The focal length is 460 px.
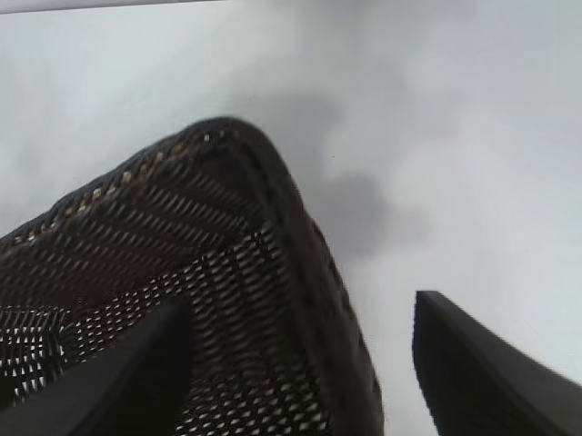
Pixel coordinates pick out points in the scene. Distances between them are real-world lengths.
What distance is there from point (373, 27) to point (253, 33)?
0.378ft

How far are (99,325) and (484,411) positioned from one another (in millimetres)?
351

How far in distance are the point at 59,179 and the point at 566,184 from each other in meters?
0.47

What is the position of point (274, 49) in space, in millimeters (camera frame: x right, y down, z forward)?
(-18, -144, 425)

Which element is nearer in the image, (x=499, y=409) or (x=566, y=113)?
(x=499, y=409)

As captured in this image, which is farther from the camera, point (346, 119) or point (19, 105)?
point (19, 105)

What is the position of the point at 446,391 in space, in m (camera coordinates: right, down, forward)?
(0.032, 0.039, 0.100)

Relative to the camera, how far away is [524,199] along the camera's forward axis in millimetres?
316

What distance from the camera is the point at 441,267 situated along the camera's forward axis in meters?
0.33

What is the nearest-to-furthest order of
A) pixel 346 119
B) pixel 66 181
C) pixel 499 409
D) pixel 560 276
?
pixel 499 409 → pixel 560 276 → pixel 346 119 → pixel 66 181

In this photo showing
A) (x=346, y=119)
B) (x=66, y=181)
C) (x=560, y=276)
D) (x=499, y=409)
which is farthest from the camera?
(x=66, y=181)

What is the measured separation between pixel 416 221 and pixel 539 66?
0.14 m

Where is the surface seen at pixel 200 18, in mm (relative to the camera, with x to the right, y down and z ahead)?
(-93, -189, 467)

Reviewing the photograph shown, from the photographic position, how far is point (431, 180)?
34.3 centimetres

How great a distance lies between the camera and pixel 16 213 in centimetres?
51.4

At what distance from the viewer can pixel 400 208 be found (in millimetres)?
348

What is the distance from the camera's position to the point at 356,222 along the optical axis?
1.178 feet

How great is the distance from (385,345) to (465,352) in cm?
25.2

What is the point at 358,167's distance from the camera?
36.8cm

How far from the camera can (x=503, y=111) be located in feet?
1.10

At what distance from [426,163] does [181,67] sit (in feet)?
0.86

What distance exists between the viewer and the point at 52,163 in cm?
50.8

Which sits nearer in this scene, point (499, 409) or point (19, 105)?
point (499, 409)
